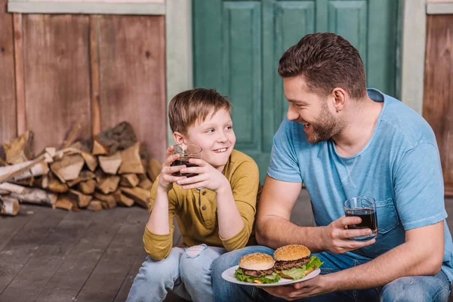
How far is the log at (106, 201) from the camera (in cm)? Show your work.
Opposite edges: (94, 197), (115, 200)
Actual span ~ 16.7 cm
Span in the image = sqrt((115 - 94)**2 + (200 - 197)**2) = 21 px
Focal length ~ 690 px
Depth = focal length * actual span / span in the image = 690 * 16.7 / 21 = 548.7 cm
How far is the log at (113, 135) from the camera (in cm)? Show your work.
Opposite edges: (99, 143), (133, 127)
Actual span ~ 30.2 cm
Span in the image = sqrt((133 - 99)**2 + (143 - 127)**2) = 38 px
Depth = focal length * actual span / span in the image = 690 * 30.2 / 38 = 548.4 cm
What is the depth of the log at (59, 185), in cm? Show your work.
Opposite edges: (48, 176), (68, 190)
Actual span ~ 18.9 cm
Span in the image = sqrt((68 - 48)**2 + (190 - 176)**2) = 24 px
Depth = focal length * actual span / span in the image = 690 * 18.9 / 24 = 543.4 cm
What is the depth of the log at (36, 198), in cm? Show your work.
Opposite edges: (11, 193), (56, 200)
Actual span ~ 35.5 cm
Span in the image = sqrt((56 - 11)**2 + (200 - 193)**2) = 46 px
Depth = focal length * actual span / span in the image = 690 * 35.5 / 46 = 532.5 cm
